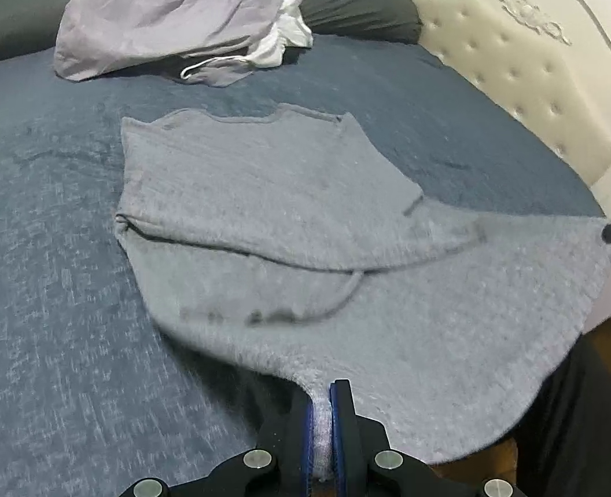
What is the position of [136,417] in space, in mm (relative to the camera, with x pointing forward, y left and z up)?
(263, 152, -144)

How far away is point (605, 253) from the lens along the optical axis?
0.27 meters

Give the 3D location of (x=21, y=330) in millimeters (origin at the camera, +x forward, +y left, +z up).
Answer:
(275, 295, -72)

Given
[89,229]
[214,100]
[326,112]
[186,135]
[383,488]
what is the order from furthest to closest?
1. [326,112]
2. [214,100]
3. [186,135]
4. [89,229]
5. [383,488]

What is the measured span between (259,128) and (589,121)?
0.99 metres

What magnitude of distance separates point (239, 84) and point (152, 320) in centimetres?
57.2

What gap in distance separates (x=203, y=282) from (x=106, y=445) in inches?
7.47

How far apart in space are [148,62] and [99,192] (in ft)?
1.33

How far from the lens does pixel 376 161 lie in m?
0.60

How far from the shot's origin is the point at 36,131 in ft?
1.52

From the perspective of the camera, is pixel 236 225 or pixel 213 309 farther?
pixel 236 225

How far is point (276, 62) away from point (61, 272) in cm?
70.0

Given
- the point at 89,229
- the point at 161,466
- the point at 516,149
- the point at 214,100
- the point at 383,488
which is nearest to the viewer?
the point at 383,488

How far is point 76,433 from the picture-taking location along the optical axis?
234mm

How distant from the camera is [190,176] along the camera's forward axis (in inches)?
17.86

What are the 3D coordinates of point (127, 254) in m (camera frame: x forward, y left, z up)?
(0.363, 0.199, -0.001)

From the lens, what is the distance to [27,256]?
0.33 meters

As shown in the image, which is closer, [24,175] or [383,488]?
[383,488]

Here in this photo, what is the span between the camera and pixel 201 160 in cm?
48.6

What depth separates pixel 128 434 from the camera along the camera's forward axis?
9.88 inches

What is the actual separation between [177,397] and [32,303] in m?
0.20

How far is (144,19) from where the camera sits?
25.44 inches
